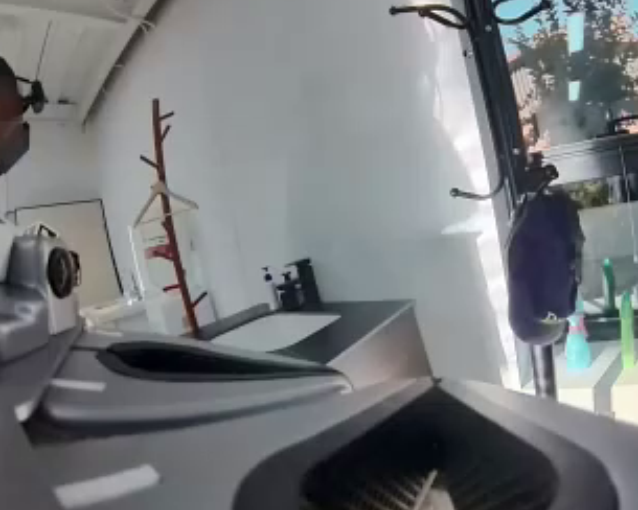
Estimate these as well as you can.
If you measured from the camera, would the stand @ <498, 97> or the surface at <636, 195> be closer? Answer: The stand @ <498, 97>
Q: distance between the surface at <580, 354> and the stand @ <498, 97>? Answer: 81.5 cm
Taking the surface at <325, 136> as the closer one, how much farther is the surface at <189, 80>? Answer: 59.5 cm
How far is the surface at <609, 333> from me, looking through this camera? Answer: 75.2 cm
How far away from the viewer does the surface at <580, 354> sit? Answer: 72.0 cm
